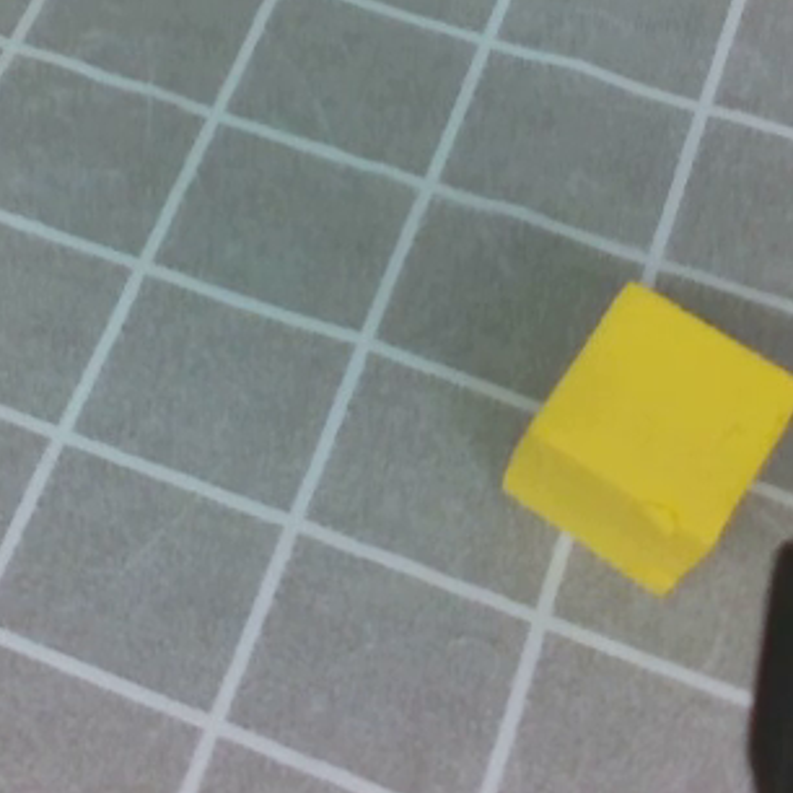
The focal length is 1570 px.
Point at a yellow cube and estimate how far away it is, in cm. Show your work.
Pixel: (664, 418)
Edge pixels: (585, 544), (716, 332)
Size in pixels = √((716 − 585)² + (544 − 332)²) = 249 px
Real size ≈ 4.6 cm
Distance = focal length × real size ÷ size in pixels = 1570 × 4.6 ÷ 249 = 29.0 cm
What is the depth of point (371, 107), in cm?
33.3
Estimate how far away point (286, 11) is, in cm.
34.4
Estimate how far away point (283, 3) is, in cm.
34.5
